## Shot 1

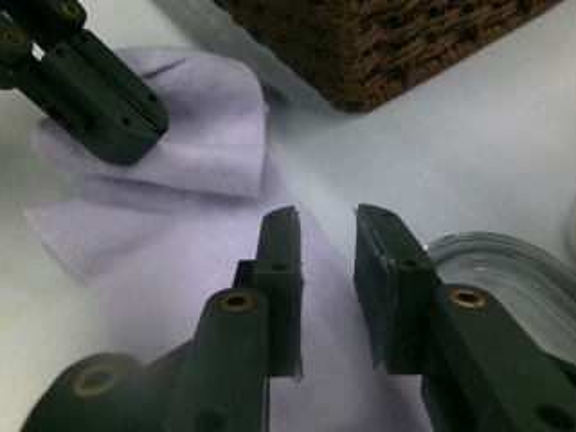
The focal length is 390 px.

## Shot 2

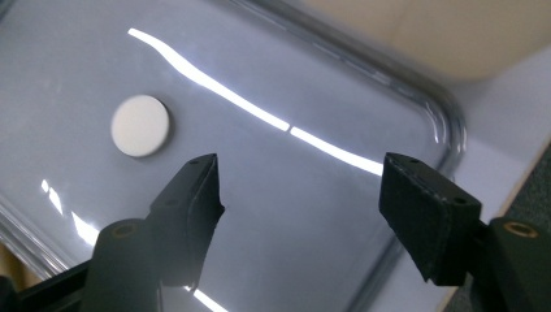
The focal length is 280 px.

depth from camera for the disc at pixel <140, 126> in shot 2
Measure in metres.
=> 0.163 m
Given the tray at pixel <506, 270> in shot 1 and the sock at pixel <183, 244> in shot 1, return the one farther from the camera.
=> the sock
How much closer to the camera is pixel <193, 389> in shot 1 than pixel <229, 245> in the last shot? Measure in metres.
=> 0.104 m
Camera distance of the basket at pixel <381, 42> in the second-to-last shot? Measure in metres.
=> 0.154 m
